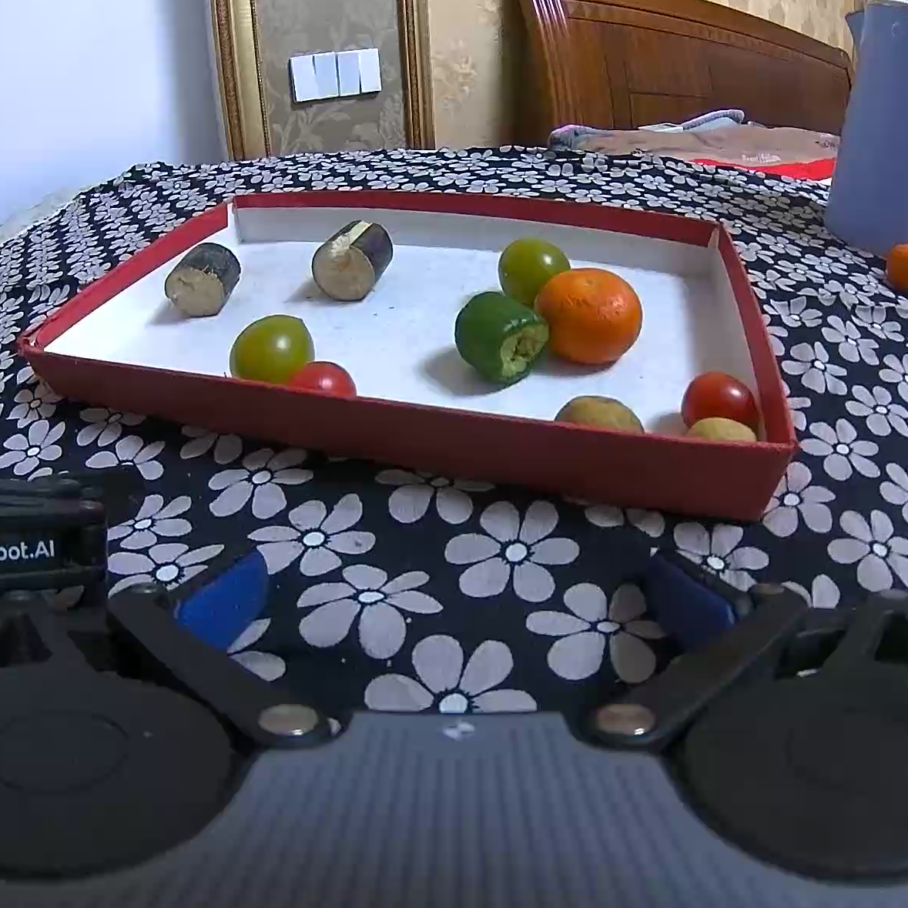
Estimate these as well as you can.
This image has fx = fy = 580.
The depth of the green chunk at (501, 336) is 21.1 cm.
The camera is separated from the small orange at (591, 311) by 21.9 cm.
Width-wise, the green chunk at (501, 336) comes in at 3.5 cm.
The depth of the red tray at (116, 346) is 27.3 cm.
